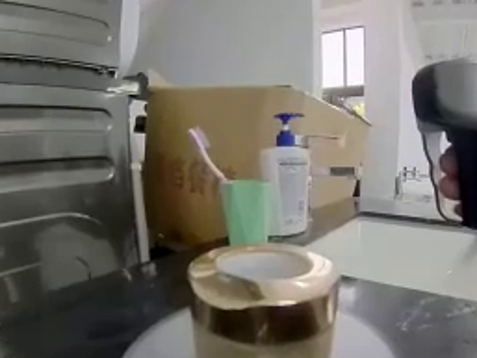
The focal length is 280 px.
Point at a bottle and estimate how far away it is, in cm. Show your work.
Pixel: (283, 162)
Edges: (262, 174), (309, 174)
Span in the image = 309 - 262 = 47 px
Physical span: about 7.9 cm
Distance from the camera = focal length * physical span / span in the image = 280 * 7.9 / 47 = 47.1 cm
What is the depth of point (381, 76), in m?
1.67
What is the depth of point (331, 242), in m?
0.45
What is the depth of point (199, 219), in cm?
75.8
